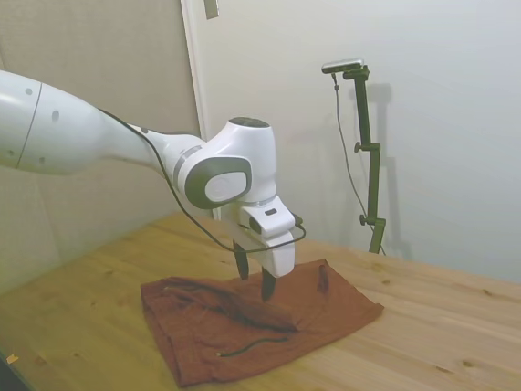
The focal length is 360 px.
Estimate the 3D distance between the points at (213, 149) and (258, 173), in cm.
8.5
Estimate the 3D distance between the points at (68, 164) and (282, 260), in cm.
35.1
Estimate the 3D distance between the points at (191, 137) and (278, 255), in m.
0.243
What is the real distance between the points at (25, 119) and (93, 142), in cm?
7.9
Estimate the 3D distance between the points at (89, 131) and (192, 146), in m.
0.176
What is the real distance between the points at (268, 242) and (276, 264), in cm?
3.9
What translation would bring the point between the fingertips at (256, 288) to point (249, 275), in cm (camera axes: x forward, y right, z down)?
2.8, -1.3, -1.7
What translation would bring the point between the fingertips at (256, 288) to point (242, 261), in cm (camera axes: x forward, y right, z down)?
0.6, -2.9, -5.1
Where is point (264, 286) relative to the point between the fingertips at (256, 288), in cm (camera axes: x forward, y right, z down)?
-5.6, 0.9, -2.2
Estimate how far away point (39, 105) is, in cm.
38.8
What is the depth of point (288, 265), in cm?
58.8
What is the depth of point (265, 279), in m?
0.647
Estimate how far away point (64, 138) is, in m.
0.403
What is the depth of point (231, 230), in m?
0.712
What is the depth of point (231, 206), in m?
0.619
